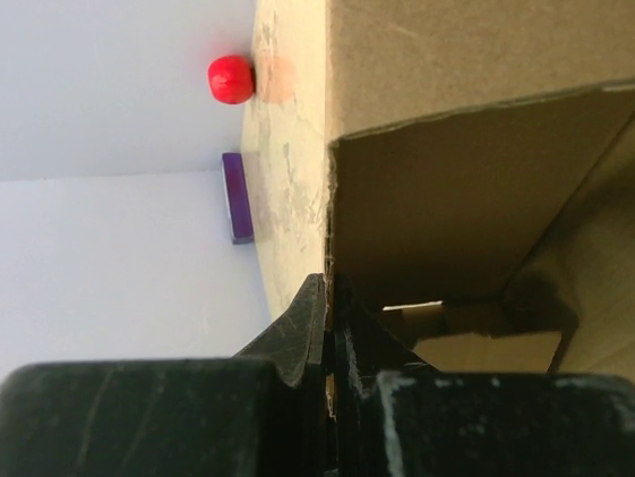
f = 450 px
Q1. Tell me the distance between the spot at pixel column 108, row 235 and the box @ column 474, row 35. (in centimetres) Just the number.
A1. 91.5

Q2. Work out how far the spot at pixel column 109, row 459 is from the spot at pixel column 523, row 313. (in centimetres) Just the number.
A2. 22.3

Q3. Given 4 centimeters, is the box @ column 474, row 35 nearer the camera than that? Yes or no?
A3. no

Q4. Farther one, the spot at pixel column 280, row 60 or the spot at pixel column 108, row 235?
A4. spot at pixel column 108, row 235

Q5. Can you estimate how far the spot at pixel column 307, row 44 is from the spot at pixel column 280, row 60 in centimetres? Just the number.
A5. 11.4

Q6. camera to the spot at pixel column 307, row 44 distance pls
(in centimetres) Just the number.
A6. 45.6

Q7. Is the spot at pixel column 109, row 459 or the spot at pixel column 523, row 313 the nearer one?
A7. spot at pixel column 109, row 459

